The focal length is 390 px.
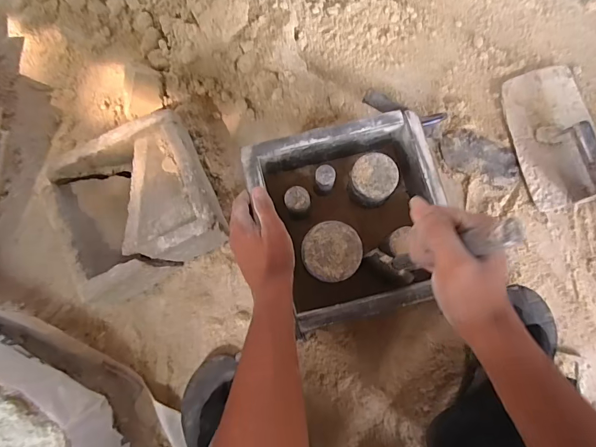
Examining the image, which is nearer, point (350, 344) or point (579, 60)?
point (350, 344)

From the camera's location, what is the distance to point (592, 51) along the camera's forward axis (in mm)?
650

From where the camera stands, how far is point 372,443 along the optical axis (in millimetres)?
560

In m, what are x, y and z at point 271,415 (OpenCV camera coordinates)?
(-0.019, 0.137, 0.282)

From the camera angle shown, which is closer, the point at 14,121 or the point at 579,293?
the point at 579,293

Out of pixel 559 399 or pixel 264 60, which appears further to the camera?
pixel 264 60

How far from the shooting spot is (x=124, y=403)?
576mm

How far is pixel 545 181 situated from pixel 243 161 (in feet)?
1.518

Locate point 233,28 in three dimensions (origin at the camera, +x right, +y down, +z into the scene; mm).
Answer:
(-96, -290, 579)

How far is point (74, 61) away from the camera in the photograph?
0.680m

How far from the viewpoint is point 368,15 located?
25.32 inches

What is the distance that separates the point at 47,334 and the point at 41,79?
0.421m

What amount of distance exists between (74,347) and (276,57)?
536 millimetres

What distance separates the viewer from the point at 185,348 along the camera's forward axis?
0.588 m

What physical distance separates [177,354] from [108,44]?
0.535m

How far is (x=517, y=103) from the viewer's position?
24.48 inches

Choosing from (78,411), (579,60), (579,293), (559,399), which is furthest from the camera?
(579,60)

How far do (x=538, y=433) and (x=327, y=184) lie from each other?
1.070 ft

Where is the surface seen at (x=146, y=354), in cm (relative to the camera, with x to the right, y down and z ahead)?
(-22.3, 19.3, 58.7)

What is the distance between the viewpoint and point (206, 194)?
53.3cm

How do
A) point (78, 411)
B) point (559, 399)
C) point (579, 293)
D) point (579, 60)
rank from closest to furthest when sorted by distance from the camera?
point (559, 399)
point (78, 411)
point (579, 293)
point (579, 60)

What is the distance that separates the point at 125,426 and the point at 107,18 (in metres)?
0.659

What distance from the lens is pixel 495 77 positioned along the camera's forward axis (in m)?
0.635
